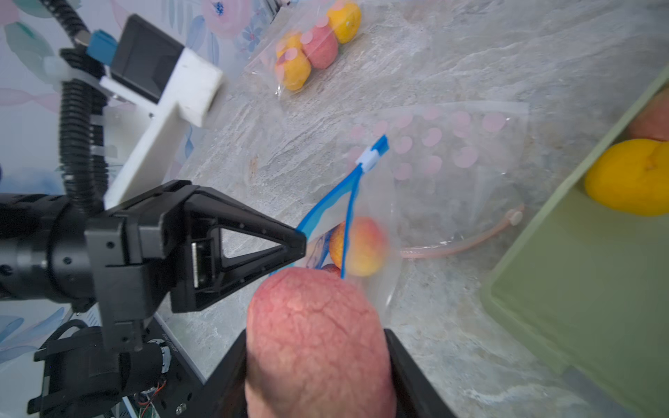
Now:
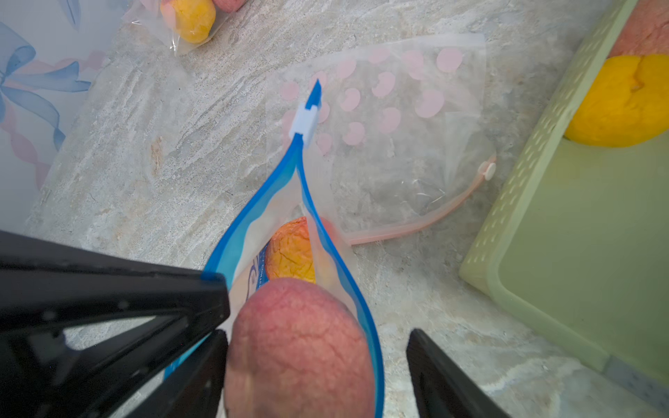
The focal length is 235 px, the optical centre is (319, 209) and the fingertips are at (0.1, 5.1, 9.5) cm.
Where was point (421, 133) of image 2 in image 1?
[460, 178]
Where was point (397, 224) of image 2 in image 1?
[427, 247]
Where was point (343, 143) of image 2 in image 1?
[393, 177]
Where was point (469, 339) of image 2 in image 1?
[477, 354]
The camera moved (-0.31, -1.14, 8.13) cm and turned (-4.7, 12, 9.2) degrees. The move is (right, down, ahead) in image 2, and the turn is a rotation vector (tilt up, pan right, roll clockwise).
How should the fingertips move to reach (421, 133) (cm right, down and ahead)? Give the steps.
In image 1: (460, 178)
Lens distortion: small
Corrected for the turn = (460, 178) rotated by (4.7, -12, -9.2) degrees = (394, 145)
Disparity in x = 394 - 421 = -27 px
Pixels from centre = 394 - 319 = 75 px
Depth = (focal length * move right - pixels from centre * move ahead) / disparity = (235 * (-0.31) - 75 * 8.13) / (-27) = (-72.85 - 609.75) / (-27) = -682.6 / (-27) = 25.3 cm
Right of the camera ~ 11.0 cm
Down from the camera ~ -7.6 cm
From the fingertips = (right, down, depth) - fingertips = (11.0, -7.6, 25.3) - (0.1, 5.1, 9.5) = (10.9, -12.7, 15.8) cm
Between the fingers? no
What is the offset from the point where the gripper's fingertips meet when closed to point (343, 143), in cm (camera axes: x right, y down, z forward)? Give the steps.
In image 1: (393, 177)
Lens distortion: small
Corrected for the turn = (393, 177) rotated by (4.7, -12, -9.2) degrees = (335, 151)
Disparity in x = 335 - 343 = -8 px, too small to triangulate
Estimated depth ~ 27.2 cm
Right of the camera ~ 2.7 cm
Down from the camera ~ -7.1 cm
From the fingertips = (right, down, depth) - fingertips = (2.7, -7.1, 27.2) - (0.1, 5.1, 9.5) = (2.6, -12.2, 17.7) cm
Between the fingers? no
